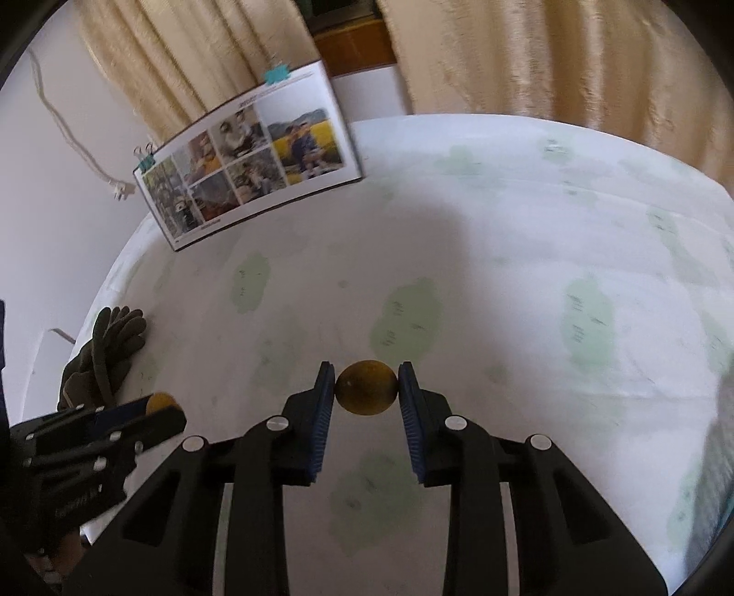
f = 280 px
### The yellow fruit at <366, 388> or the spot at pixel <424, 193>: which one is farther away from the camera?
The spot at pixel <424, 193>, I'd say.

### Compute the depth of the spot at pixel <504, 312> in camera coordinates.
The spot at pixel <504, 312> sits about 16.0 centimeters away.

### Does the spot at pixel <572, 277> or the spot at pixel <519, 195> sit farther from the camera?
The spot at pixel <519, 195>, by depth.

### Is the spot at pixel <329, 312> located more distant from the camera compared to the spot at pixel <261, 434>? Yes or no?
yes

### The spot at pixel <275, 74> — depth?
That's 20.7 centimeters.

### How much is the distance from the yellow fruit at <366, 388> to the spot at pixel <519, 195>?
That's roughly 20.7 centimeters.

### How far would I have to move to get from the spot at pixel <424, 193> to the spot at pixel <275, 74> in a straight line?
Somewhere around 19.8 centimeters.

